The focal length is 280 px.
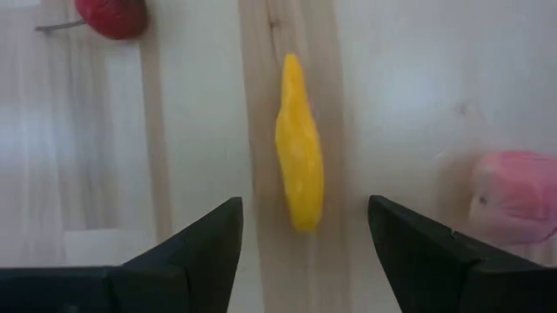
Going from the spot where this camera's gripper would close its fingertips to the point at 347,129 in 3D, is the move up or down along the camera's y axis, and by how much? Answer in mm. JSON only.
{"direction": "up", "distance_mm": 30}

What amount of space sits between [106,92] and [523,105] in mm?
167

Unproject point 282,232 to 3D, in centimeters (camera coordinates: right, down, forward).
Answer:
(0.1, 3.0, 11.5)

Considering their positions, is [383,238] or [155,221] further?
[155,221]

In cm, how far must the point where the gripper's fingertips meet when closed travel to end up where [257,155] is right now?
2.8

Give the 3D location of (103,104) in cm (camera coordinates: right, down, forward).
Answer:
(-7.6, -2.3, 12.1)

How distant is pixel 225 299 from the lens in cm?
8.3

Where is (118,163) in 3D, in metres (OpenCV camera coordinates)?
(-0.069, 0.002, 0.121)

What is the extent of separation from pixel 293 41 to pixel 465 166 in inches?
3.24

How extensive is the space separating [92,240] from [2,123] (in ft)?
0.22

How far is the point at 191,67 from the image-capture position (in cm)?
11.7

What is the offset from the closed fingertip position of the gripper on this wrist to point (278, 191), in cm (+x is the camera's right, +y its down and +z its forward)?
(-1.1, -0.5, 0.5)

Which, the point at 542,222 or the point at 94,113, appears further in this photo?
the point at 94,113

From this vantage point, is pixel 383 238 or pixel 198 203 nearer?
pixel 383 238

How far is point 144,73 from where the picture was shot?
11.9cm

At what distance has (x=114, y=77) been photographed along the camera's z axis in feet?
0.40

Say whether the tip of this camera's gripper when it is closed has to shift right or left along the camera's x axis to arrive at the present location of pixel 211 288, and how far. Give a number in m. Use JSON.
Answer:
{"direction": "left", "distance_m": 0.028}

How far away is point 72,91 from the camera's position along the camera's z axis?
4.82 inches

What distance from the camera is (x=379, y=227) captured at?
9.6 centimetres

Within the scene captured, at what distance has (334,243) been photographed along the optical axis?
0.11m

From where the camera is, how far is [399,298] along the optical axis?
8.5cm

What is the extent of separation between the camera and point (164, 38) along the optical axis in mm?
118

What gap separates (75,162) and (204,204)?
61 mm

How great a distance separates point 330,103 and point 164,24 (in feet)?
0.25

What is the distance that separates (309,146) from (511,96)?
0.08 m
